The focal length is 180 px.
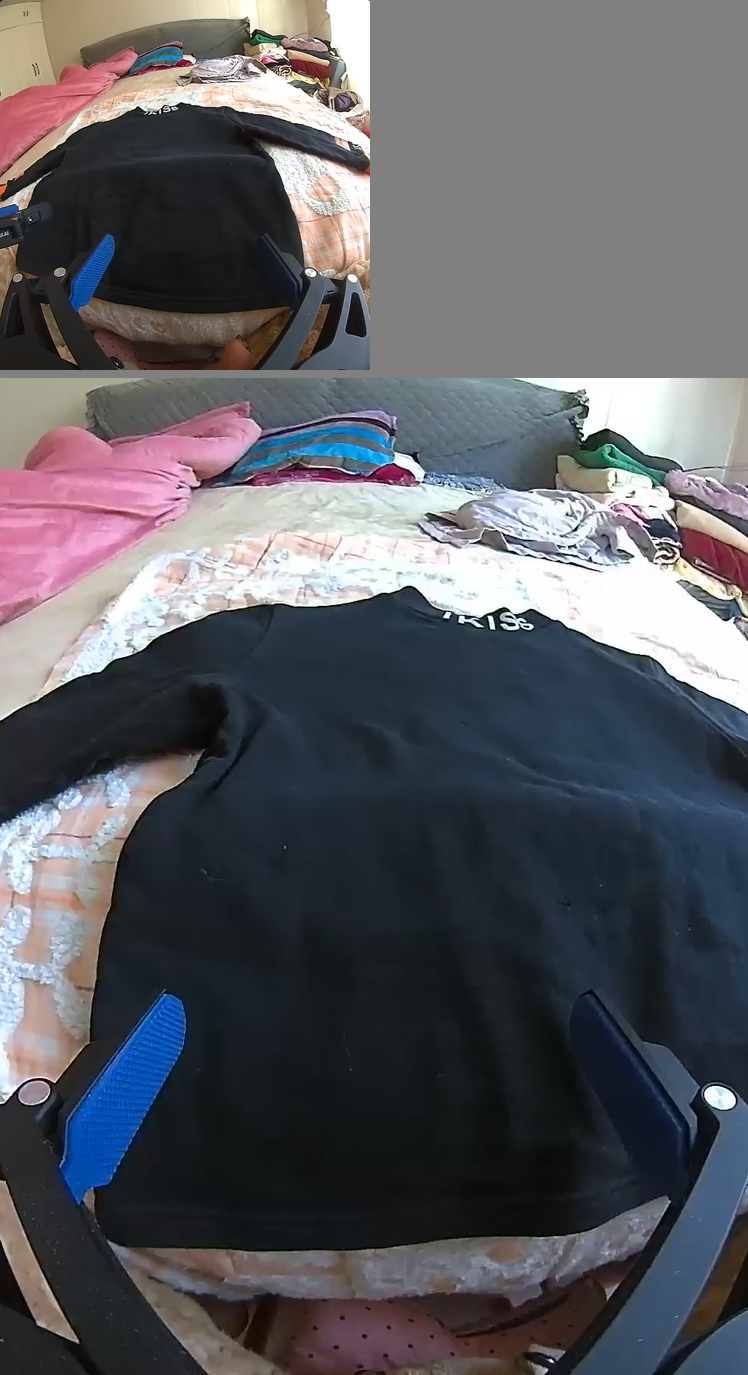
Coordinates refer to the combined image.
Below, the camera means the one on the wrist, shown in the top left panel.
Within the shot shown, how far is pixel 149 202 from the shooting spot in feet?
0.69

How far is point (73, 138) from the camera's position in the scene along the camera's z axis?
1.301 feet

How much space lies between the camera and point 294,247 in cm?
14.7

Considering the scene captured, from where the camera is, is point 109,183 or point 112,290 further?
point 109,183

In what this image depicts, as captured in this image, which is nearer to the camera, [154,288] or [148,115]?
[154,288]

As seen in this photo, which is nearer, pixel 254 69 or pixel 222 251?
pixel 222 251

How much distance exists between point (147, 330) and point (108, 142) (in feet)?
1.16

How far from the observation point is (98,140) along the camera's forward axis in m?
0.36

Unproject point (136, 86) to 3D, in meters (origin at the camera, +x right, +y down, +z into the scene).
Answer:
(-0.299, -0.612, 0.932)

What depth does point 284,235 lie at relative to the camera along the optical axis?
0.519ft

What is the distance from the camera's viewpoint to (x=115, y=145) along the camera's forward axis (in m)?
0.34

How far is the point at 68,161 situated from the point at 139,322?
0.32 meters

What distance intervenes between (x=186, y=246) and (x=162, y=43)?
2203 mm

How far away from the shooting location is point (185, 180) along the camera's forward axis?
223mm

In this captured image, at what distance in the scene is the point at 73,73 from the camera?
3.514ft

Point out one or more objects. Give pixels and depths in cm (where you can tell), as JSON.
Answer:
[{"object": "patterned fleece blanket", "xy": [343, 205]}, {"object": "grey headboard", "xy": [186, 37], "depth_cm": 147.5}]

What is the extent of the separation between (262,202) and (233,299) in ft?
0.37

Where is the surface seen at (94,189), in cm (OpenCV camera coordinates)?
(-13.4, 0.7, 23.4)
